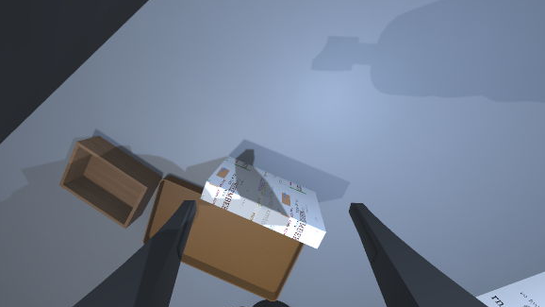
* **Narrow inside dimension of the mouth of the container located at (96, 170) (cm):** 7.9
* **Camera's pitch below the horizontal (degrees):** 73
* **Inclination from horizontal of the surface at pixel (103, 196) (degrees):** 88
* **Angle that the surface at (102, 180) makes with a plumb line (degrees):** 89
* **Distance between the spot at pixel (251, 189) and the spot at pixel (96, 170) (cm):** 30.0
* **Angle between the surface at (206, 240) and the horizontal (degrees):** 0
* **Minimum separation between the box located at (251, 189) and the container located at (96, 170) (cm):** 11.1
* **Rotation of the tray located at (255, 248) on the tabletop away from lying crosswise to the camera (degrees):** 21
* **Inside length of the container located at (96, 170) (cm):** 12.2
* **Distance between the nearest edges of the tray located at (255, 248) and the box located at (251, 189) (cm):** 4.6
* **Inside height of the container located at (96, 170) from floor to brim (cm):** 3.8
